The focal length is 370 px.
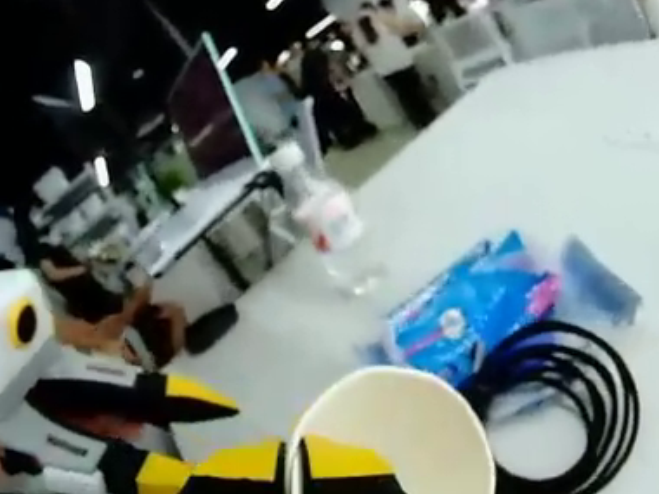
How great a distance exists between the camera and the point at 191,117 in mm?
688

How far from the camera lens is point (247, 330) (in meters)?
0.481

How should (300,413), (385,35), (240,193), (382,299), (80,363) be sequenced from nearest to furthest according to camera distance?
(80,363) → (300,413) → (382,299) → (240,193) → (385,35)

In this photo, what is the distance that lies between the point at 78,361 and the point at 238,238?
73.12 inches

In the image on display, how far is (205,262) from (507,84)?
4.741ft

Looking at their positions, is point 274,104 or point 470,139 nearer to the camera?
point 470,139

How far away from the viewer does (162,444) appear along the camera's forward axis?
13.88 inches

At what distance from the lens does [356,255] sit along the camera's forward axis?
37.9 centimetres

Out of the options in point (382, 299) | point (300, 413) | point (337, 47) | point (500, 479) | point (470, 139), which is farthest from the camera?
point (337, 47)

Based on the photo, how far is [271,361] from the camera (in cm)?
38.9

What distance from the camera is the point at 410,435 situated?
107mm

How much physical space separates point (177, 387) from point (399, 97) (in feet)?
12.141

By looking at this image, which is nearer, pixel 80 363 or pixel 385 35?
pixel 80 363

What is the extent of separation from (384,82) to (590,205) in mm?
3755

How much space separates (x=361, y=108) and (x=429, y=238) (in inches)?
157.88

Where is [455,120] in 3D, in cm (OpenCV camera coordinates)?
(28.6, -28.3, 75.9)

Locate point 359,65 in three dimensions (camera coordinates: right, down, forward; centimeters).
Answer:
(39.4, -206.1, 381.6)

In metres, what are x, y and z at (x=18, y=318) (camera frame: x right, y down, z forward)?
(-0.148, 0.032, 0.127)

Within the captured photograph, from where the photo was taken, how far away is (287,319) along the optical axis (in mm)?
447

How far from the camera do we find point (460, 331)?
25.1 cm

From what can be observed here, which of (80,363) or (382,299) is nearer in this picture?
(80,363)

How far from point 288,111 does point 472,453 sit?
4.411m

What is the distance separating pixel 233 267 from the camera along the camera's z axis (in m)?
1.730
